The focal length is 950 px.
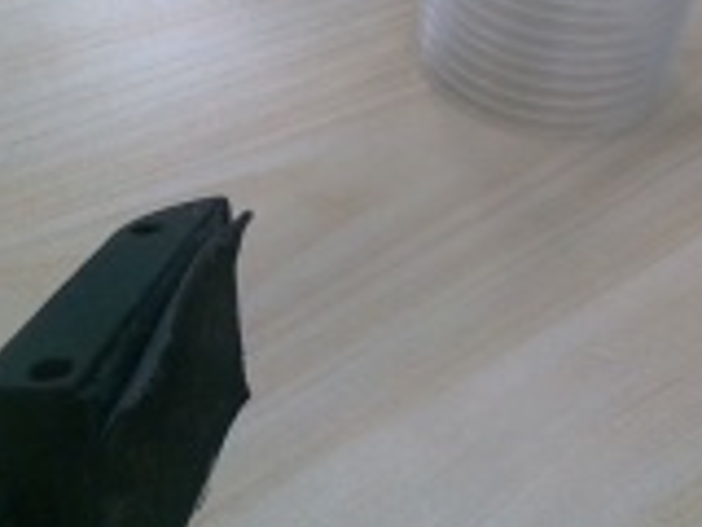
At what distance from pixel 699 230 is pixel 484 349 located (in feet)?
0.216

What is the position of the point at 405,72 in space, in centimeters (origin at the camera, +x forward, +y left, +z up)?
(25.1, -1.5, 5.1)

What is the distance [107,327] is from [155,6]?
0.205 m

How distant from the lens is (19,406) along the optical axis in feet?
0.229

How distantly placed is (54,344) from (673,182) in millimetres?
189

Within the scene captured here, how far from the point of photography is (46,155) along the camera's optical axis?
22.4 cm

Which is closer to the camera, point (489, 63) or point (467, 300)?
point (467, 300)

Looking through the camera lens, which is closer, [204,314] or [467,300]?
[204,314]

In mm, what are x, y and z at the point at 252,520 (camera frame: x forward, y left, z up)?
(171, 16, -44)

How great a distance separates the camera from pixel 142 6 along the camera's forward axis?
0.263 m

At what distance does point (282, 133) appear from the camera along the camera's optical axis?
23.4 cm

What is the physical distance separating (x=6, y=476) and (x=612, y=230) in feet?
0.564

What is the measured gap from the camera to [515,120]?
23.6 centimetres

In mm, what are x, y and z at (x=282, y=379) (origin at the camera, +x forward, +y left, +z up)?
(189, 13, -22)

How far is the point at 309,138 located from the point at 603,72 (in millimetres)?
73

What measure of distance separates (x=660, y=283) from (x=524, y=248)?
3.2 centimetres

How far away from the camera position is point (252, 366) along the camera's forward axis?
0.191m

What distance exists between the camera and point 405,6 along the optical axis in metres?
0.271

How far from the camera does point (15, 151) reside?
0.738 feet

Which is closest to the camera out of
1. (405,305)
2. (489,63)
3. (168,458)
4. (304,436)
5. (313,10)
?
(168,458)

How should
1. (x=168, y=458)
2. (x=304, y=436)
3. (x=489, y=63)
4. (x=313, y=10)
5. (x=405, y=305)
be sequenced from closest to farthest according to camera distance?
(x=168, y=458) < (x=304, y=436) < (x=405, y=305) < (x=489, y=63) < (x=313, y=10)

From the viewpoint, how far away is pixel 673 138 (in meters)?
0.241

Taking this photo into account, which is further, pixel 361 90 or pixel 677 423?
pixel 361 90
